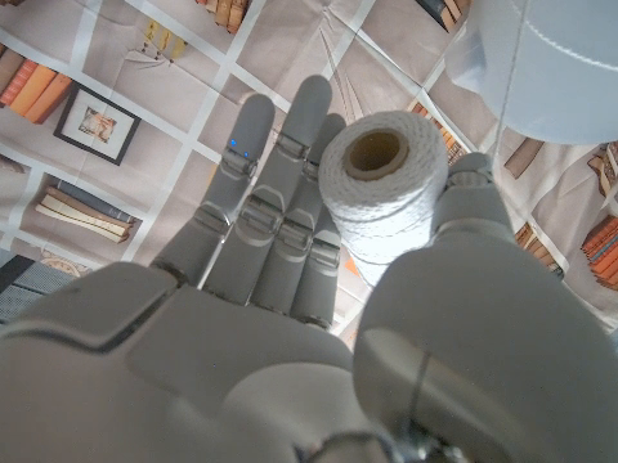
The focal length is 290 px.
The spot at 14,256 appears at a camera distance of 122.3 cm.
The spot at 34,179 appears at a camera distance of 47.7 cm.
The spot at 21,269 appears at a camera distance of 121.8 cm.
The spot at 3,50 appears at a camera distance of 40.5 cm.
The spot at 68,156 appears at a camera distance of 47.7 cm.
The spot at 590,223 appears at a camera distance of 78.1 cm.
